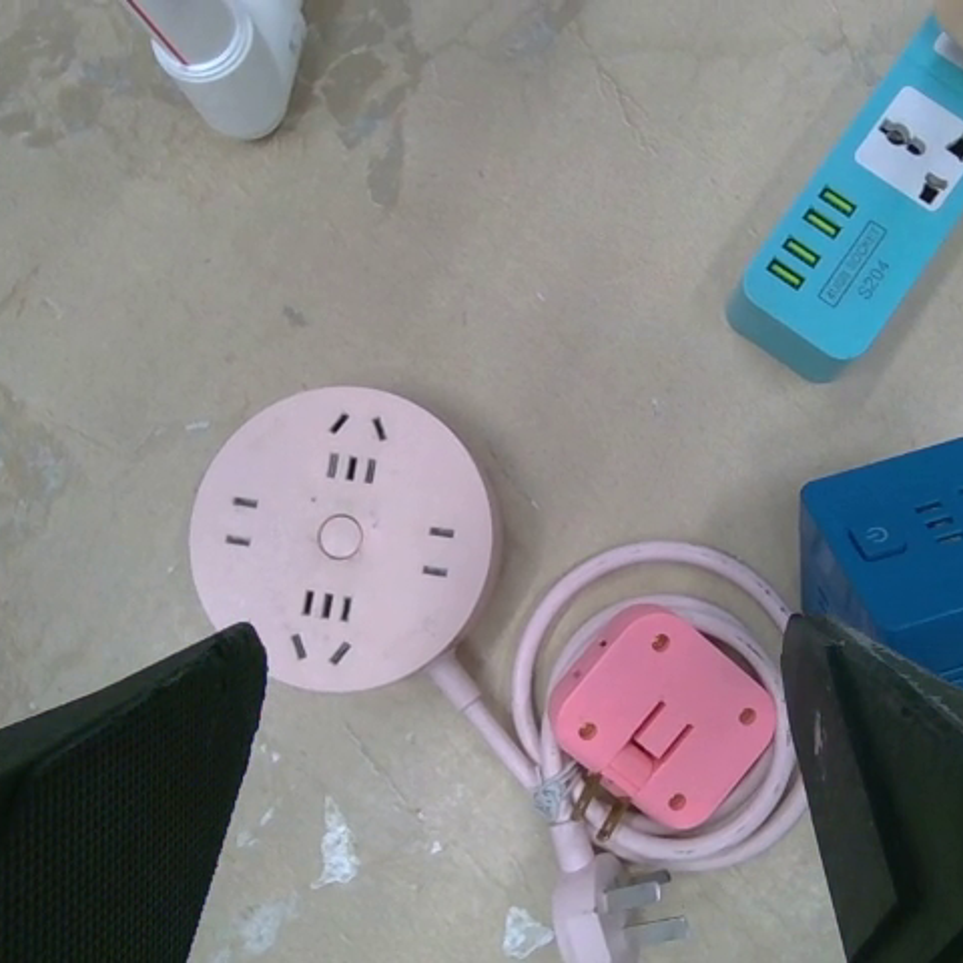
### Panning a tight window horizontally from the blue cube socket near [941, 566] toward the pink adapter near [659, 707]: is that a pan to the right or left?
left

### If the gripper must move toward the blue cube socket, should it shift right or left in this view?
right

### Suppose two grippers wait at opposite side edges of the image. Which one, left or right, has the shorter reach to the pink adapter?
right

